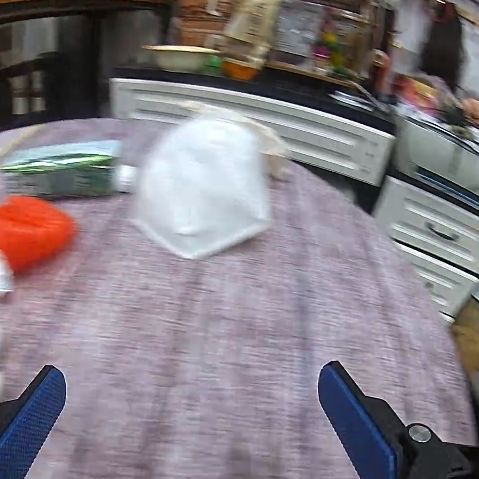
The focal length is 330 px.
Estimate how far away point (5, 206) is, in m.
0.220
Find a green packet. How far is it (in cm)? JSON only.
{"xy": [63, 173], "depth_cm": 28.3}
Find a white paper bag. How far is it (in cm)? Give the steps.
Location: (201, 194)
Edge pixels: (186, 121), (211, 255)
Size in pixels = √((211 - 186)² + (255 - 121)²) = 136 px
True size ≈ 10.7 cm
Distance from the camera = focal length × true size / size in pixels = 330 × 10.7 / 136 = 26.0 cm
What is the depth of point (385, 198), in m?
0.740
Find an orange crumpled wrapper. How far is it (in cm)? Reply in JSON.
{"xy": [26, 232], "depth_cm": 20.5}
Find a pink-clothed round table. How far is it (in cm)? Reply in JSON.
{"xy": [191, 344], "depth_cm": 19.9}
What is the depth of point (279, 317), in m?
0.219
